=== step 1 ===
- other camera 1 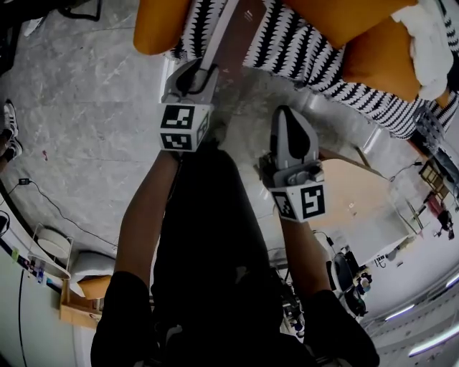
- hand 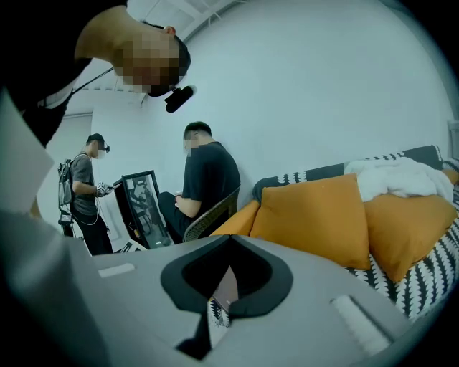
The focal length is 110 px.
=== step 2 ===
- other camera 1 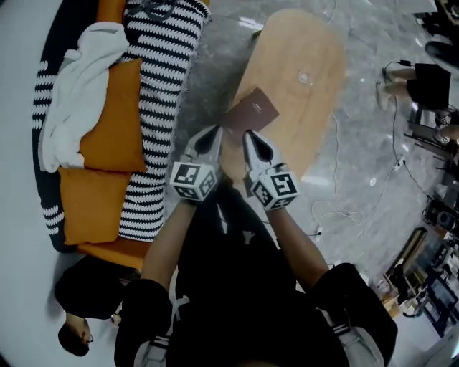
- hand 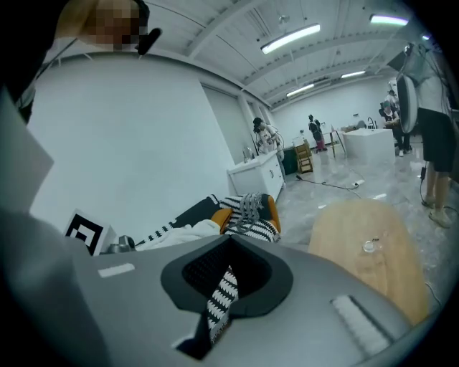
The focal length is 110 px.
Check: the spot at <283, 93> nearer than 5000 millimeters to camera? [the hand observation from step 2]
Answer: Yes
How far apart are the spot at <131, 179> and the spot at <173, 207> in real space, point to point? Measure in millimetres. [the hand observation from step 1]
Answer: 785 millimeters
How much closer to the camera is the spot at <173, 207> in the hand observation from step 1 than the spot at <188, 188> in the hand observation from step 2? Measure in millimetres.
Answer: 355 millimeters
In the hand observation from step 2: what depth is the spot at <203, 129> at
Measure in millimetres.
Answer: 1296 millimeters
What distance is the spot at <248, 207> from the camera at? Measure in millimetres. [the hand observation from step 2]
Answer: 889 millimeters
